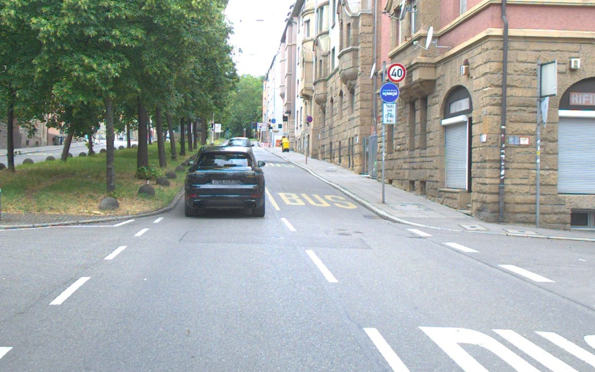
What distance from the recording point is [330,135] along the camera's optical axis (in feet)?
160

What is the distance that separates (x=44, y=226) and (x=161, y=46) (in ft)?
20.7

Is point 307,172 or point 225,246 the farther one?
point 307,172

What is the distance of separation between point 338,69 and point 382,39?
1318cm

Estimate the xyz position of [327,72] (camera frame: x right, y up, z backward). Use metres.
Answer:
(2.14, 7.63, -50.26)

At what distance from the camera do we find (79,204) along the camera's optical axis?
1793 cm

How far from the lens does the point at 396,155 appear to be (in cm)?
2892

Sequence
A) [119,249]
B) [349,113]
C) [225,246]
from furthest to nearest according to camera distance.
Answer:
[349,113] → [225,246] → [119,249]

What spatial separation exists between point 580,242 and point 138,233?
9.50m

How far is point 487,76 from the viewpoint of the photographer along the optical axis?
19015 millimetres

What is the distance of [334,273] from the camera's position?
9.52 metres

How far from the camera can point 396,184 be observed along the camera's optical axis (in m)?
29.1

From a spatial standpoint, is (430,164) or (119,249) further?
(430,164)

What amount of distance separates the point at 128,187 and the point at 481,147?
1044 cm

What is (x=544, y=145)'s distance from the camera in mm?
18829

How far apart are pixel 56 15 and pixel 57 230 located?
5.22 m

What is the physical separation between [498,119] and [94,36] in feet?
33.9

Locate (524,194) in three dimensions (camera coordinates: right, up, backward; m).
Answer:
(5.83, -0.20, -18.82)

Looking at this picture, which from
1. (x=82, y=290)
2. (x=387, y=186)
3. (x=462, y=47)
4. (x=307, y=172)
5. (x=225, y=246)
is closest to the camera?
(x=82, y=290)

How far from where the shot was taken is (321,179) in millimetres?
33695

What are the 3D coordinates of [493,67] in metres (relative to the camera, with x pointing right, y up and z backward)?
(5.05, 2.91, -18.65)

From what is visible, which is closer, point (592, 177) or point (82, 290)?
point (82, 290)

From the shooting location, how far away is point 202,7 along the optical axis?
16.7 metres
